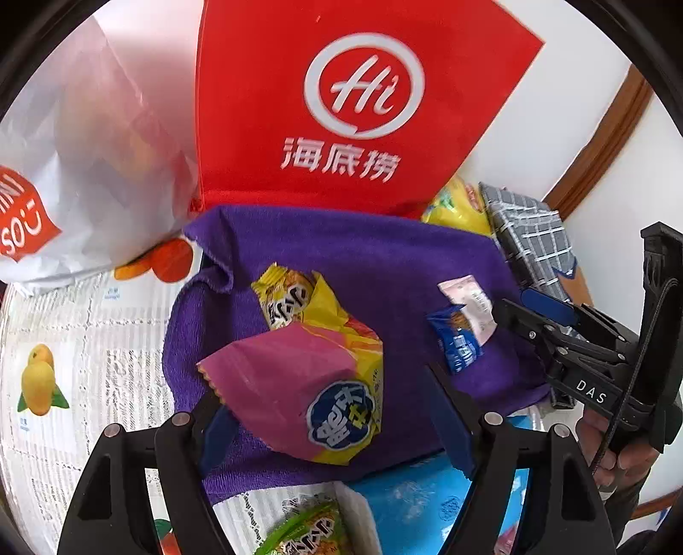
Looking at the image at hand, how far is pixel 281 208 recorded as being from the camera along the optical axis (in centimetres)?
21.1

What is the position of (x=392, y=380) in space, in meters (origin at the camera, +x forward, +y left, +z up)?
(0.198, -0.045, -0.066)

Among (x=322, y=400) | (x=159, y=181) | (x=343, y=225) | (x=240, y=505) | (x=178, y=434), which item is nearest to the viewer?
(x=178, y=434)

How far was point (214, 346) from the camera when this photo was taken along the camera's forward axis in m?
0.154

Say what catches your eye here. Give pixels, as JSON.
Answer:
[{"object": "smaller yellow packet", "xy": [286, 299]}]

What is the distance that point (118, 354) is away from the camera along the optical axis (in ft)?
0.475

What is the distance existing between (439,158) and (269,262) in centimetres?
17.5

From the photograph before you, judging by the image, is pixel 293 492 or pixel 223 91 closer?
pixel 223 91

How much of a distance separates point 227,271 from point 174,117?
0.184 m

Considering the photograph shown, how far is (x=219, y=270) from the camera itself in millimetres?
177

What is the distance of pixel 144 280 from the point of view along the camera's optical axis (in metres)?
0.180

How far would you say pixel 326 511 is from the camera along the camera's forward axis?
12.7 cm

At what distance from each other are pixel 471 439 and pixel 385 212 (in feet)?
0.720

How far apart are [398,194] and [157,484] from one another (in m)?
0.306

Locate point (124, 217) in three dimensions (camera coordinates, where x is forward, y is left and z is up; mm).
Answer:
(142, 158, 59)

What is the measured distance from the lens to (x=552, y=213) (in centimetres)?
34.2

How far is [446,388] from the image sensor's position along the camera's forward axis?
0.290ft

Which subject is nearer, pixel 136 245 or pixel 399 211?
pixel 136 245
